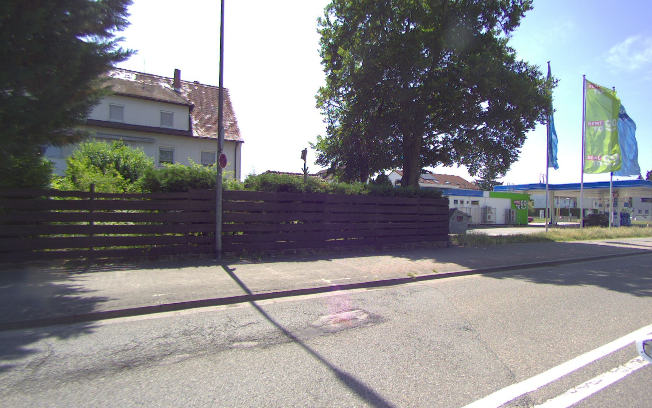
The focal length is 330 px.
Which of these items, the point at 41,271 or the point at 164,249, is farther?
the point at 164,249

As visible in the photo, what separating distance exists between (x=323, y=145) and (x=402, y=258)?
45.0ft

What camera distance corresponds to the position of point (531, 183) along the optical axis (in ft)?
136

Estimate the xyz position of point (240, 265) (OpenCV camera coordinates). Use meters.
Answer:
(-2.12, 1.37, 8.07)

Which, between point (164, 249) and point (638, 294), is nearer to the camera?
point (638, 294)

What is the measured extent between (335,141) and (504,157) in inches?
379

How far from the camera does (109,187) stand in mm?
9133

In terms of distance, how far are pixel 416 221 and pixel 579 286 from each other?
21.0ft

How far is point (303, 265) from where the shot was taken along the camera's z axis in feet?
27.6

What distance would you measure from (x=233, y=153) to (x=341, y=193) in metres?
19.0

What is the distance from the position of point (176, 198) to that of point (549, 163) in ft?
67.1

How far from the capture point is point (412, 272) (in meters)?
7.58

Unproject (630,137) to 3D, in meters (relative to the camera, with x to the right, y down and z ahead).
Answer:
(21.10, -4.63, 23.36)

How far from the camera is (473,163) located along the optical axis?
2131 centimetres

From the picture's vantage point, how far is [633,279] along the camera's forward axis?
7.60 metres

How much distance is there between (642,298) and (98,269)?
10618 millimetres

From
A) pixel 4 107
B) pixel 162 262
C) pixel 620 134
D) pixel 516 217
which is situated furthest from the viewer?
pixel 516 217

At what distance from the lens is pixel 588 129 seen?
21.5 metres

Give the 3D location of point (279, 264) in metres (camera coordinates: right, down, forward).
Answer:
(-1.23, 1.39, 8.33)

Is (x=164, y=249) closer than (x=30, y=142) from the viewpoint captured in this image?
No

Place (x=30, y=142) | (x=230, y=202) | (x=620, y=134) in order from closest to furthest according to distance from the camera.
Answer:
(x=30, y=142), (x=230, y=202), (x=620, y=134)

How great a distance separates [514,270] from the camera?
8.60 metres

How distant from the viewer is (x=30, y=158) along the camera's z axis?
758 cm
